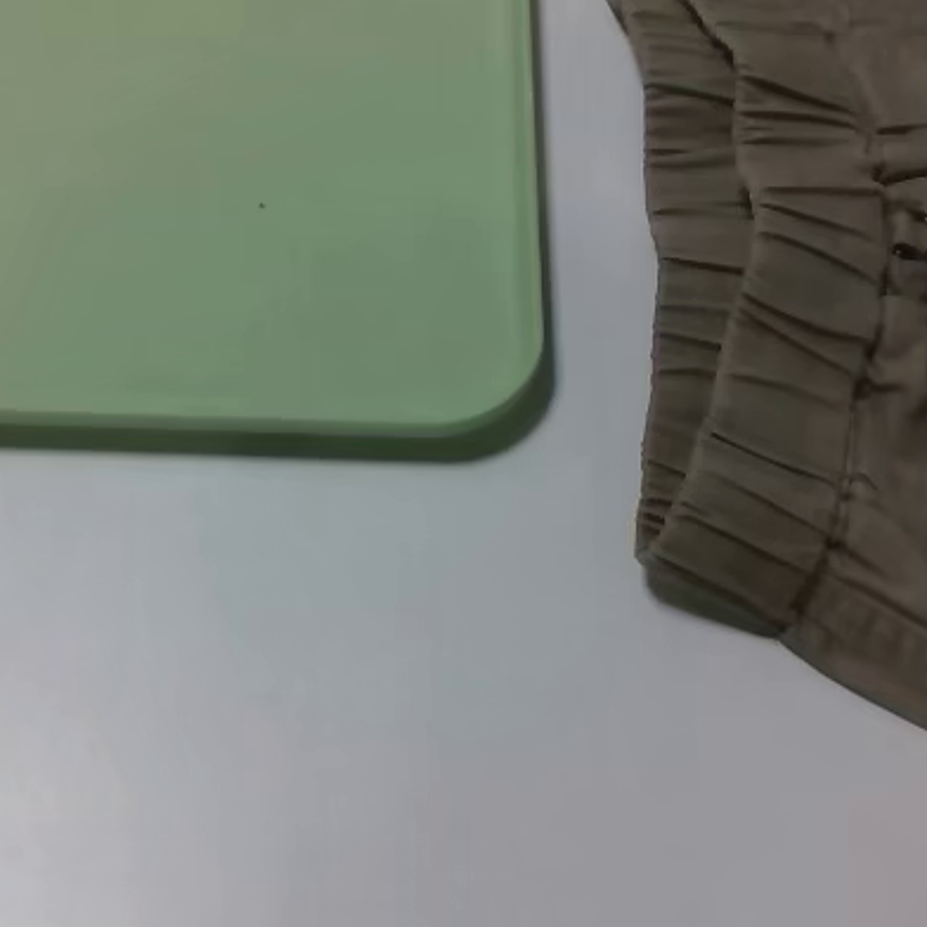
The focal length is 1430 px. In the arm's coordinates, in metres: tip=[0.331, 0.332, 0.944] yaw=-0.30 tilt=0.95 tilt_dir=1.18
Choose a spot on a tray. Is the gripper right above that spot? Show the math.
Tray: at (159, 192)
Going straight down, the gripper lands: below the picture
Gap right in the picture ≈ -0.049 m
Gap up in the picture ≈ 0.259 m
Picture right, in the arm's axes = (cos(yaw), sin(yaw)) = (cos(-0.30), sin(-0.30)) = (0.955, -0.296)
Picture up, in the arm's axes = (-sin(yaw), cos(yaw)) = (0.296, 0.955)
Move = gap right × picture right + gap up × picture up = -0.049 × (0.955, -0.296) + 0.259 × (0.296, 0.955) = (0.030, 0.262) m
Target = tip + move = (0.331, 0.332) + (0.030, 0.262) = (0.361, 0.594) m
Length of the move = √(0.030² + 0.262²) = 0.264 m
Lined up (within 0.02 m)? 0.264 ≥ 0.02, so no
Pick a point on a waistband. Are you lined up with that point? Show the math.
Waistband: at (774, 358)
Going straight down, the gripper lands: below the picture
Gap right in the picture ≈ 0.124 m
Gap up in the picture ≈ 0.188 m
Picture right, in the arm's axes = (cos(yaw), sin(yaw)) = (cos(-0.30), sin(-0.30)) = (0.955, -0.296)
Picture up, in the arm's axes = (-sin(yaw), cos(yaw)) = (0.296, 0.955)
Move = gap right × picture right + gap up × picture up = 0.124 × (0.955, -0.296) + 0.188 × (0.296, 0.955) = (0.174, 0.143) m
Target = tip + move = (0.331, 0.332) + (0.174, 0.143) = (0.505, 0.475) m
Length of the move = √(0.174² + 0.143²) = 0.225 m
Lined up (within 0.02 m)? 0.225 ≥ 0.02, so no
